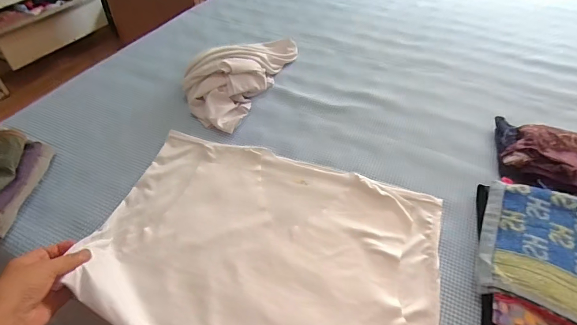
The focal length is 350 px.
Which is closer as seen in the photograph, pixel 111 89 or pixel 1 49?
pixel 111 89

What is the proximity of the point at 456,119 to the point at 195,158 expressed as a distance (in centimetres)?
49.1

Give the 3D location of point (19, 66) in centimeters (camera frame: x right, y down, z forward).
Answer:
(-99.9, -35.6, 129.9)

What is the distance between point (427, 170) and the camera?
595mm

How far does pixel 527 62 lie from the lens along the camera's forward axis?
871mm

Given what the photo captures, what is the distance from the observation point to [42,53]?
1.384 metres

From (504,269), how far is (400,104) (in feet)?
1.211

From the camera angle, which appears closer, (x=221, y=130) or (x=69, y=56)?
(x=221, y=130)

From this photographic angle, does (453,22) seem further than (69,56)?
No

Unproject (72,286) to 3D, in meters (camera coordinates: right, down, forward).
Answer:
(-0.238, 0.137, 0.387)

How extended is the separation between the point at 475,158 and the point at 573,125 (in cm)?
28.9

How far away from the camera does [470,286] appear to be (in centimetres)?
46.3

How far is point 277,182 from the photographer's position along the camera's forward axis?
1.850 feet

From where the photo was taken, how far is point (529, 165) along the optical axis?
56.0 centimetres

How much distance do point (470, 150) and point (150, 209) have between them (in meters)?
0.544

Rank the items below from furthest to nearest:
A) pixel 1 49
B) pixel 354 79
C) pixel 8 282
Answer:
pixel 1 49 > pixel 354 79 > pixel 8 282

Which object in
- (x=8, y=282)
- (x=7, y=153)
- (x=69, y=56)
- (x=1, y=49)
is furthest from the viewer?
(x=69, y=56)

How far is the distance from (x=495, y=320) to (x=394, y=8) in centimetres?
89.8

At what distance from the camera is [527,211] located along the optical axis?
47.7cm

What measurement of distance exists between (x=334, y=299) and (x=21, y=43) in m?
1.472

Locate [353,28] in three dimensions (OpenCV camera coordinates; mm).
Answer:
(174, -359, 939)

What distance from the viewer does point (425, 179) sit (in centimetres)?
58.2

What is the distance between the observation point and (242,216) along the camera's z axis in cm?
51.6
